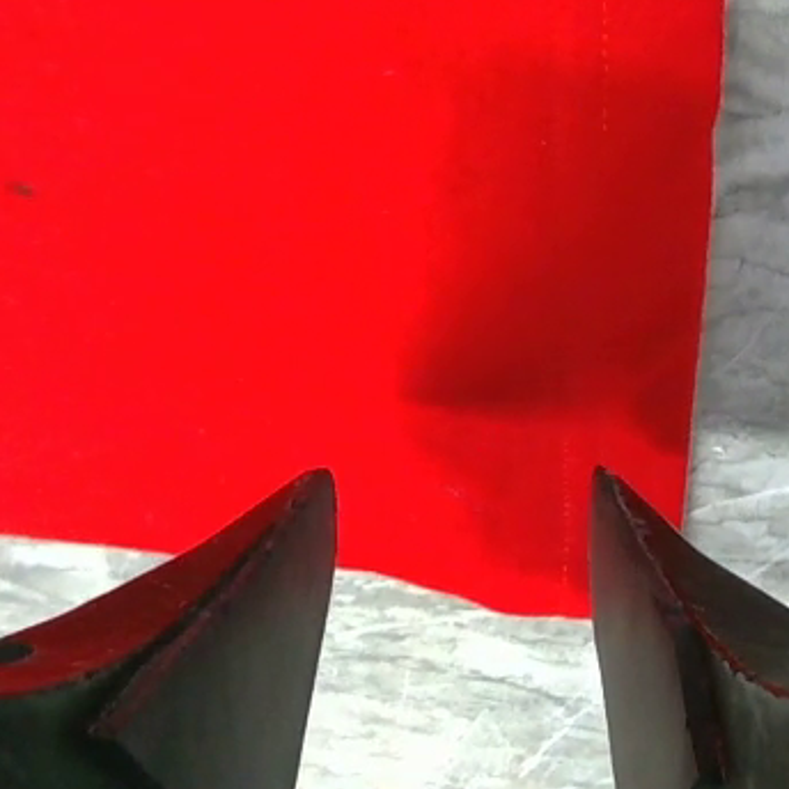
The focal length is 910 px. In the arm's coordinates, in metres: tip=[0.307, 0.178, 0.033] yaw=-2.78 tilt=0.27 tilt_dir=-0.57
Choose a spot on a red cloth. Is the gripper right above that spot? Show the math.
Red cloth: pixel (184, 170)
Spot straight below the gripper: (482, 410)
Offset right in the image ≈ -0.047 m
Offset up in the image ≈ 0.045 m
Image right, in the arm's axes = (cos(yaw), sin(yaw)) = (cos(-2.78), sin(-2.78)) = (-0.935, -0.354)
Image up, in the arm's axes = (-sin(yaw), cos(yaw)) = (0.354, -0.935)
Move = offset right · image right + offset up · image up = -0.047 · (-0.935, -0.354) + 0.045 · (0.354, -0.935) = (0.060, -0.025) m
New position = tip + move = (0.307, 0.178) + (0.060, -0.025) = (0.367, 0.153) m
Length of the move = √(0.060² + (-0.025)²) = 0.065 m
Lined up (within 0.02 m)? 0.065 ≥ 0.02, so no
